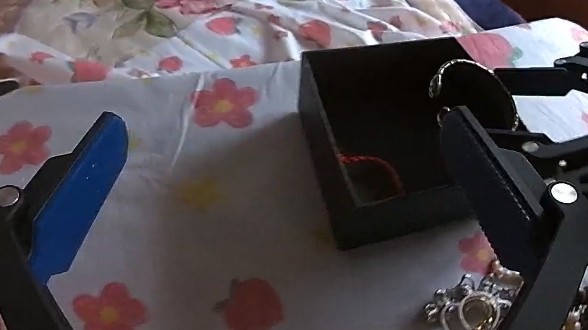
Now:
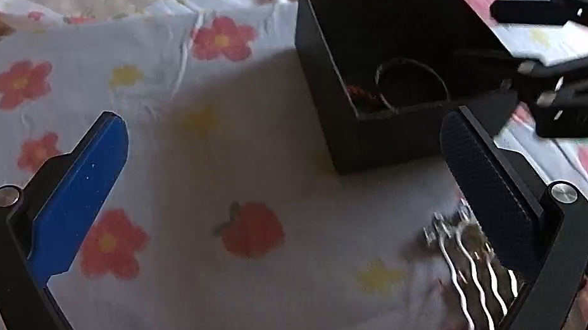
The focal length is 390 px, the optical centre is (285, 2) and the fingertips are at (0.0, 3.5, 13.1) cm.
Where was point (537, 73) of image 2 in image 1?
[542, 152]
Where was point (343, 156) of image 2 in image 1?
[344, 231]
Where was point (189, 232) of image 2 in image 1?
[189, 308]
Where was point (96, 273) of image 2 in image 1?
out of view
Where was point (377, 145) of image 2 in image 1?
[378, 222]
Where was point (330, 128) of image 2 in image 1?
[331, 205]
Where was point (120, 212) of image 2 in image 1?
[121, 287]
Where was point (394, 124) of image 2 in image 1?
[394, 205]
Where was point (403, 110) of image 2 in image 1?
[403, 195]
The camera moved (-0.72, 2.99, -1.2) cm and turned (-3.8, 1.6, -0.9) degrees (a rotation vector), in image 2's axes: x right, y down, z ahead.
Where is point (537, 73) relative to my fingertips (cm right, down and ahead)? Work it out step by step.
In image 1: (542, 152)
Lens distortion: too large to triangulate
Depth ≈ 14.6 cm
Right of the camera ≈ 11.3 cm
Down from the camera ≈ 3.1 cm
Offset = (right, down, depth) - fingertips = (11.3, 3.1, 14.6) - (0.0, 3.5, 13.1) = (11.3, -0.4, 1.5) cm
Would the fingertips close on that exact spot? no
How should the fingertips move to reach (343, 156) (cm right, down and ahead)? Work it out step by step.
In image 1: (344, 231)
Lens distortion: too large to triangulate
Depth ≈ 20.3 cm
Right of the camera ≈ 3.2 cm
Down from the camera ≈ 8.5 cm
Offset = (right, down, depth) - fingertips = (3.2, 8.5, 20.3) - (0.0, 3.5, 13.1) = (3.2, 5.0, 7.2) cm
Would the fingertips close on that exact spot? no
